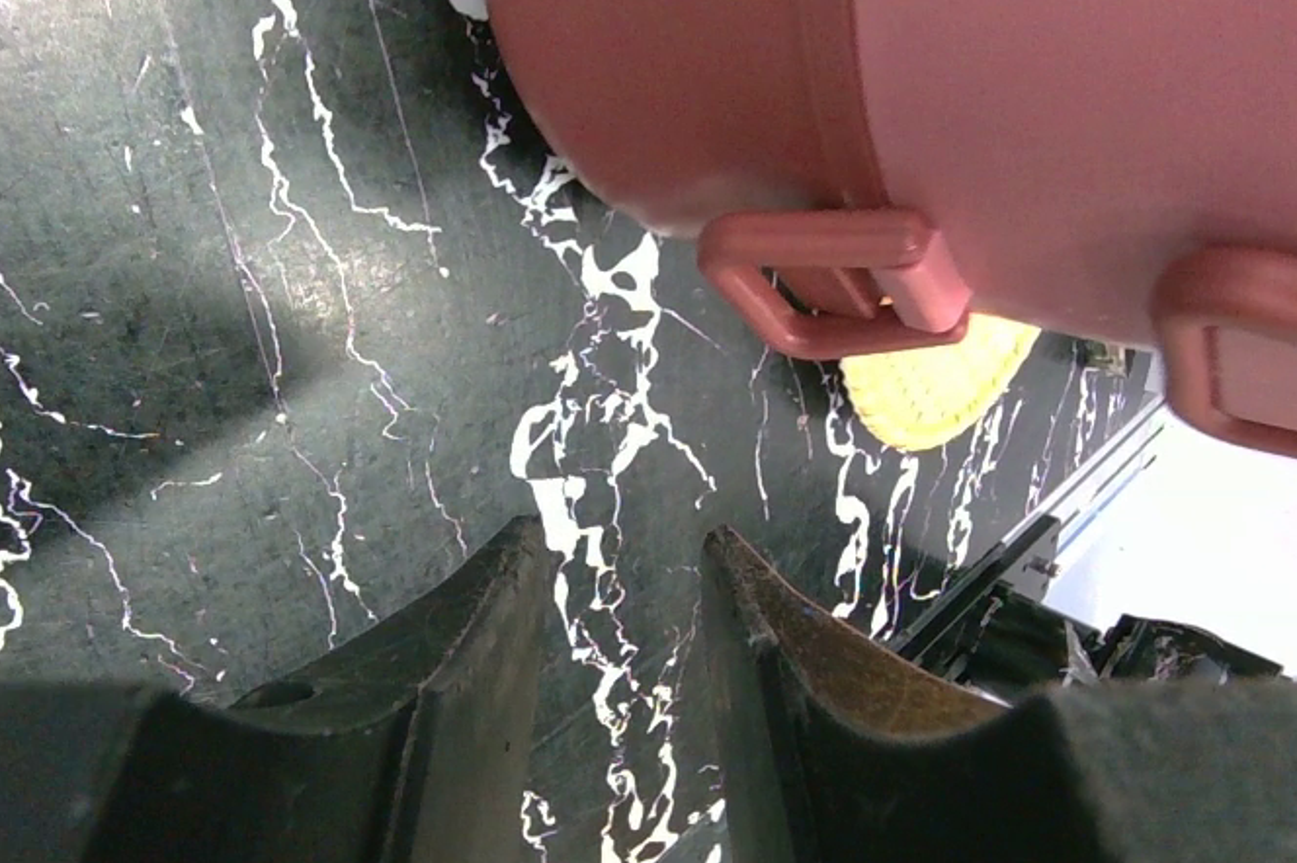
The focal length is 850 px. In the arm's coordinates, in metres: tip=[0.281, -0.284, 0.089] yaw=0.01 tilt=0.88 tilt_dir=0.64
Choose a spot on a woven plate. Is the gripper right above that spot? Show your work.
Woven plate: pixel (920, 389)
Spot straight below the gripper: (407, 423)
Offset right in the picture: about 0.211 m
Offset up in the picture: about -0.039 m (as if seen from straight overhead; perspective puts the point's pixel above the landing spot)
Picture right, in the arm's axes = (cos(yaw), sin(yaw)) = (cos(0.01), sin(0.01)) = (1.000, 0.010)
Picture up, in the arm's axes = (-sin(yaw), cos(yaw)) = (-0.010, 1.000)
Move = offset right * picture right + offset up * picture up = 0.211 * (1.000, 0.010) + (-0.039) * (-0.010, 1.000) = (0.211, -0.037) m
New position = tip + move = (0.281, -0.284) + (0.211, -0.037) = (0.492, -0.321) m
Distance to move = sqrt(0.211^2 + (-0.037)^2) = 0.214 m
Lined up (within 0.02 m)? 0.214 >= 0.02, so no
